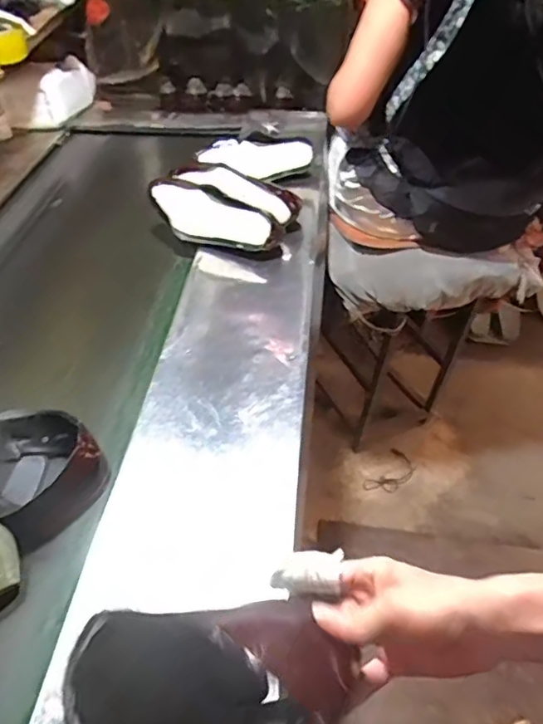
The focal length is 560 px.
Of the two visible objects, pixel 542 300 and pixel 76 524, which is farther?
pixel 542 300

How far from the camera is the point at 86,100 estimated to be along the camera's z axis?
1.534 metres

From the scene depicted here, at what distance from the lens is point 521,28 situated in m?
0.927

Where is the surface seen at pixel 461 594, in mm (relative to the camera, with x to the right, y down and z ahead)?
(138, 169, 407)

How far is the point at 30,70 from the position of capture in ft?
4.332

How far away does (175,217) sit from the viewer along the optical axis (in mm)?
1066

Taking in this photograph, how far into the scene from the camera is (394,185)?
112.3 cm

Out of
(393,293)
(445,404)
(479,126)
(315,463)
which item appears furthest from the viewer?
(445,404)

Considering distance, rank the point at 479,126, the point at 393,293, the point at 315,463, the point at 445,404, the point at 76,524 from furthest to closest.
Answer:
the point at 445,404
the point at 315,463
the point at 393,293
the point at 479,126
the point at 76,524

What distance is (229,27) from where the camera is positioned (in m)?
1.462

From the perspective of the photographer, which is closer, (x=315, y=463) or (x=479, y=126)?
(x=479, y=126)

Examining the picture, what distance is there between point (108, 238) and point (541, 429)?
4.730 feet

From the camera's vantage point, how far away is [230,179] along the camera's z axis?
1.065m

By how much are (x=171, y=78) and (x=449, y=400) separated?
1.291m

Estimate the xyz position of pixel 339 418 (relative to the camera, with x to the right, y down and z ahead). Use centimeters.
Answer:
(20.8, 17.5, 171.5)

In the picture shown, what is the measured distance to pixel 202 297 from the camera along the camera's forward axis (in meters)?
0.981

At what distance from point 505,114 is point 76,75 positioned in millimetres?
1093

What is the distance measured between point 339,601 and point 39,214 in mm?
1174

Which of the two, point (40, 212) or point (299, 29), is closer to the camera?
point (40, 212)

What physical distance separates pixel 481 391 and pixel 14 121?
1564 millimetres

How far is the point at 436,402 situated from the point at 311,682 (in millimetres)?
1494

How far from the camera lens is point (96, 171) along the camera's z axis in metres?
1.416

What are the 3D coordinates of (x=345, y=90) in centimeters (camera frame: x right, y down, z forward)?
(15.1, -55.2, 113.3)
